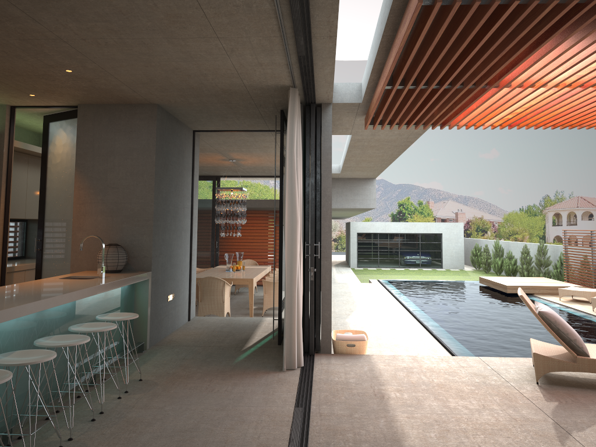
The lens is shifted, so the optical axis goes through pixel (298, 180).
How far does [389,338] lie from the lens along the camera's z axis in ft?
27.0

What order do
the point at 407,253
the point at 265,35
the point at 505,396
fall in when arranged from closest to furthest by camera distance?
the point at 265,35 < the point at 505,396 < the point at 407,253

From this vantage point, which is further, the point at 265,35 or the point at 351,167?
the point at 351,167

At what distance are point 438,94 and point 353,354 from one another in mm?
3086

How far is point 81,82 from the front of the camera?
543 cm

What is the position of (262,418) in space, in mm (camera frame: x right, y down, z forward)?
(-272, 1805, 3903)

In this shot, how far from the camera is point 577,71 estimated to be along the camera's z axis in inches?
169

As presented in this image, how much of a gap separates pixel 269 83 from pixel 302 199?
1467mm

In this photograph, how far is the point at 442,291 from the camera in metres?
14.5

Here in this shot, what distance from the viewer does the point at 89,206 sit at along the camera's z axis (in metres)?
6.28

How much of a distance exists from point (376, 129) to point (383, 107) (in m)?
2.28

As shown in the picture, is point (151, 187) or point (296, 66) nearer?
point (296, 66)

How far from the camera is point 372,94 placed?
19.2ft

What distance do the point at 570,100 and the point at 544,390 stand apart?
9.43ft

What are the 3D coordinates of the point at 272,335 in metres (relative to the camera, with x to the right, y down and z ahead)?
(-0.35, 2.07, 6.87)

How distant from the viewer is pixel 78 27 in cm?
391

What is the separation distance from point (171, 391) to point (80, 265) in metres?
2.43

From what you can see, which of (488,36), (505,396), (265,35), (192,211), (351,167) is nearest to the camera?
(488,36)

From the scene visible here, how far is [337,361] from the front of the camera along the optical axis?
5.66m

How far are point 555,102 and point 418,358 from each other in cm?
316

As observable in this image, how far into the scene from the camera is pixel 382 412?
4.10 meters

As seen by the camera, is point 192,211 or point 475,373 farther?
point 192,211

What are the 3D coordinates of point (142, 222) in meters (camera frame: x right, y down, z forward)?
(-1.89, 0.51, 6.23)
